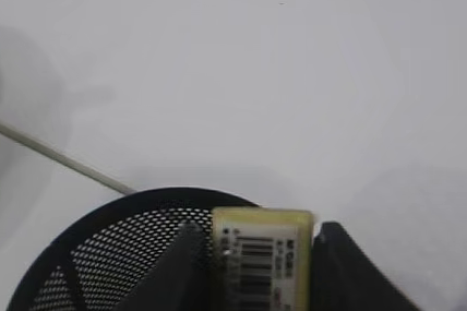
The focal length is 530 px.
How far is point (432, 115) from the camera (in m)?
0.337
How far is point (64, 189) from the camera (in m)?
0.273
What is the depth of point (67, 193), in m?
0.272
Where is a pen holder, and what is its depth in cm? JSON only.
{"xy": [87, 267], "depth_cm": 15.8}
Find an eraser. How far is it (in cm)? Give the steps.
Location: (259, 286)
Endpoints: (221, 286), (309, 289)
Size in pixels = sqrt((309 - 221)**2 + (289 - 286)**2) = 88 px
Physical size ~ 1.8 cm
Depth = focal length * physical size / size in pixels = 530 * 1.8 / 88 = 10.8 cm
